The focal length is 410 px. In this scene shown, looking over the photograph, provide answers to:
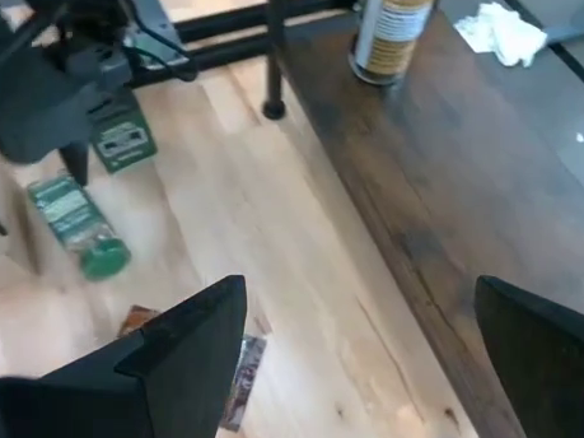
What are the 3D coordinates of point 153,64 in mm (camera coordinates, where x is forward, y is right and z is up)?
(510, -168, 188)

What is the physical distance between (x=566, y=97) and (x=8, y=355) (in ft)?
6.792

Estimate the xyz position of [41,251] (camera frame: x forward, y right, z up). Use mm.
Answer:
(420, -246, -32)

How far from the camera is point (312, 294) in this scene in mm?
412

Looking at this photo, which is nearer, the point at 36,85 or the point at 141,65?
the point at 36,85

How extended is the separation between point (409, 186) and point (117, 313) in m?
0.293

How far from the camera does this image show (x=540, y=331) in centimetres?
7.5

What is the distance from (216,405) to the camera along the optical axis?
8.7cm

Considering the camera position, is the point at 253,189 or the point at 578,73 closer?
the point at 253,189

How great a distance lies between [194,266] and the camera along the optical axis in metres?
0.420

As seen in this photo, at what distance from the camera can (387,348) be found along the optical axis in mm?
390

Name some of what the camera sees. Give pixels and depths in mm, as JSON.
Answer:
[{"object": "small dark tin", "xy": [118, 139], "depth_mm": 432}]

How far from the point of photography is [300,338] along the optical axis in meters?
0.392

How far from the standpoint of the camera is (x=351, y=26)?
16.88 inches

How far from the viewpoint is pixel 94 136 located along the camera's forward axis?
41.2cm

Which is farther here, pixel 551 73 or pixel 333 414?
pixel 551 73

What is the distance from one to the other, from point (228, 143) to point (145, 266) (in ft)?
0.563

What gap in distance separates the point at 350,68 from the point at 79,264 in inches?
12.48
